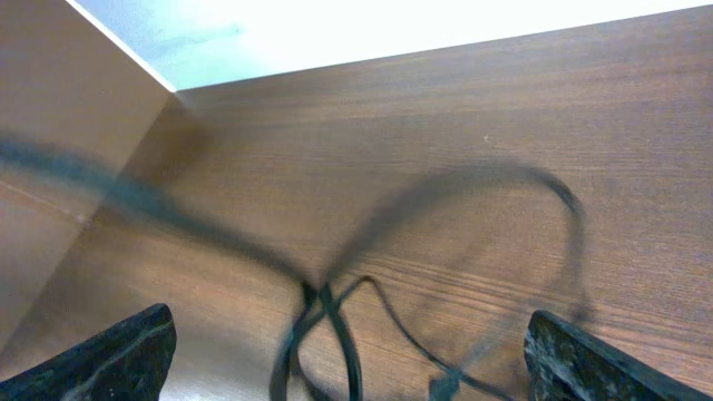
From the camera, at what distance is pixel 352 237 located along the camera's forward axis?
19.74 inches

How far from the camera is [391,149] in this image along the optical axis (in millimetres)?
551

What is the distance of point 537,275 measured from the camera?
37.3 centimetres

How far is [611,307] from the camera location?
33.1 centimetres

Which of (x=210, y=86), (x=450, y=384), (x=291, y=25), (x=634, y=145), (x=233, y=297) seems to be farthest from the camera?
(x=210, y=86)

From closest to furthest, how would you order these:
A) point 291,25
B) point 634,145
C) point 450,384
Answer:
point 450,384 → point 634,145 → point 291,25

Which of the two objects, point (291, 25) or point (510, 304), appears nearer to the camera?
point (510, 304)

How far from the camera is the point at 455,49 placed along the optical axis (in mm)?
599

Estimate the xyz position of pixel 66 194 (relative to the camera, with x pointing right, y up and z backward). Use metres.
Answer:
(-0.675, 0.010, -0.841)

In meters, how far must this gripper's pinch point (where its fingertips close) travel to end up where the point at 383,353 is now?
0.34

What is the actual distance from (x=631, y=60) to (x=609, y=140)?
12.4 centimetres

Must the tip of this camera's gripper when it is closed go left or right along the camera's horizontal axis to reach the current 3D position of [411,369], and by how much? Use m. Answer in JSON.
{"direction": "right", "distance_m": 0.062}

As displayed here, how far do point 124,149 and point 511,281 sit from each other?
97.9 cm

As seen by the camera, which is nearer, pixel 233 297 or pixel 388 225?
pixel 388 225

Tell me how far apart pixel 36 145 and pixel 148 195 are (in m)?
0.26

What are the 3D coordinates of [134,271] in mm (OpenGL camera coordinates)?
(-423, -140, -692)

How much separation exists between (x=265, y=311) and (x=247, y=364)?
7.1cm

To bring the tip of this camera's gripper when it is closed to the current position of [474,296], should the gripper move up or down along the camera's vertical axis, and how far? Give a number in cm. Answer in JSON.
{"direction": "down", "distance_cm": 7.1}

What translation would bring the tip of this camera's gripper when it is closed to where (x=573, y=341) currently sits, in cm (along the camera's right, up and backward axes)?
(4.7, 0.4, 1.7)

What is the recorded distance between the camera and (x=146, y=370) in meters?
0.08

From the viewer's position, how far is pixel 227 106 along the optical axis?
0.85 meters

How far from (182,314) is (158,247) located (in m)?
0.18

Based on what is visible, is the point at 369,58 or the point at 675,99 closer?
the point at 675,99

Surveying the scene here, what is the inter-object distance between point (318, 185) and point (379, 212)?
13.0cm

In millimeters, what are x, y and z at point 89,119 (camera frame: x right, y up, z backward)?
(-642, 192, -871)

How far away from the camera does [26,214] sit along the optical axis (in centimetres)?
78.3

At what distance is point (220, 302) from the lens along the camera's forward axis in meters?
0.55
